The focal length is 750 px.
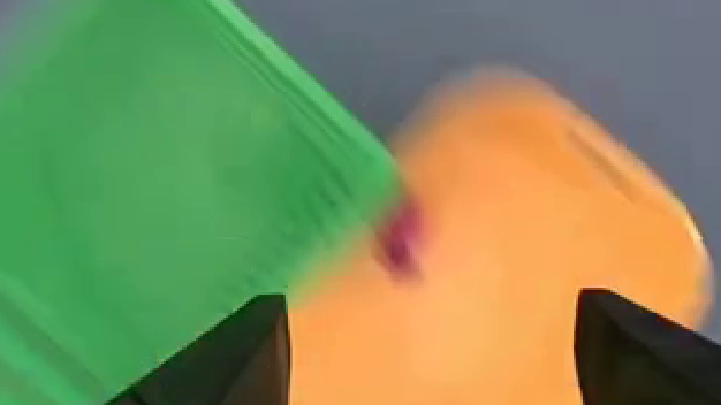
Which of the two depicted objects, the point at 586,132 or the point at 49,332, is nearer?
the point at 586,132

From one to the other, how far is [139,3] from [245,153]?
6.6 cm

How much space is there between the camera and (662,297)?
255mm

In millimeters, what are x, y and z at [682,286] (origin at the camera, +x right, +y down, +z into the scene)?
(105, 27, 244)

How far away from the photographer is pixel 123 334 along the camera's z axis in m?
0.289

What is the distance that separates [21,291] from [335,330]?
12.0 centimetres

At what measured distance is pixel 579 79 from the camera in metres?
0.282

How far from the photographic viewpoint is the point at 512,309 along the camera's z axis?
0.290 m

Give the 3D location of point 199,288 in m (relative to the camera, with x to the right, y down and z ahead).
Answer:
(-0.062, 0.033, 0.287)

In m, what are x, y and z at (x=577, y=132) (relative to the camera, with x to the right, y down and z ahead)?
(0.067, -0.022, 0.232)

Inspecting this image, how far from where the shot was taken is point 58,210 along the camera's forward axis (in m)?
0.282

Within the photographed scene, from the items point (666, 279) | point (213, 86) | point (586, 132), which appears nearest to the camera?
point (586, 132)

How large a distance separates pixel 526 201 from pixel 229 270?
4.55 inches

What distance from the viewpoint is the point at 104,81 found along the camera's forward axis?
272mm

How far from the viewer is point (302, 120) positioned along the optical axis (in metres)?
0.279

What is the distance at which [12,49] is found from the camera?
10.83 inches

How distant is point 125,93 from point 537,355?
185 mm

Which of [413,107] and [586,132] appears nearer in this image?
[586,132]

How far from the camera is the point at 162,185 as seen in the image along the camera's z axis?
0.925ft

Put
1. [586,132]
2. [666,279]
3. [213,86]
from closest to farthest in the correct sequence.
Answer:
[586,132] < [666,279] < [213,86]

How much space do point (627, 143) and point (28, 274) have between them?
0.233 meters

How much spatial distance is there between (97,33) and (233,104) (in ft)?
0.186

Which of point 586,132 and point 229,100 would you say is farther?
point 229,100
